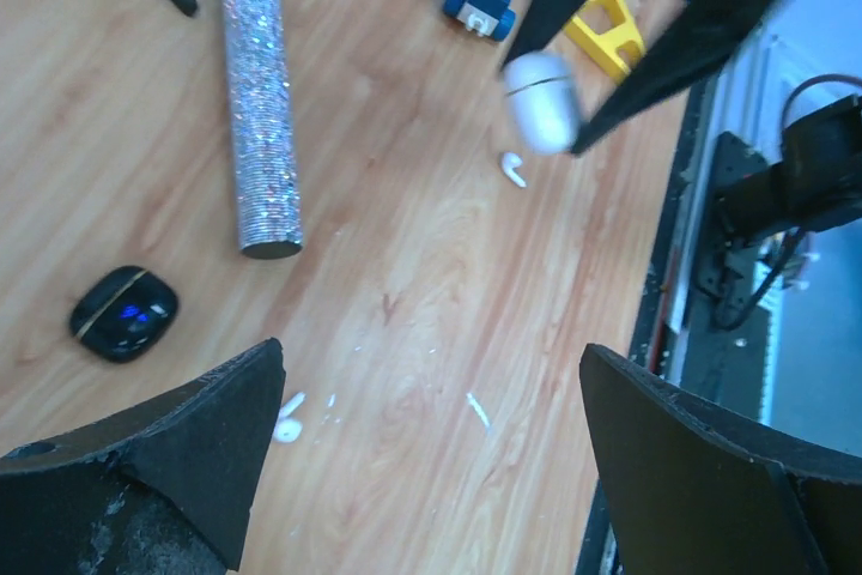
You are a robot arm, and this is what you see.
**Question:** is the black case at (123, 313) on the gripper's right side
**Answer:** no

**Question:** Tell me the distance from the viewpoint to the black case at (123, 313). Give it in meters.
**Answer:** Roughly 0.282 m.

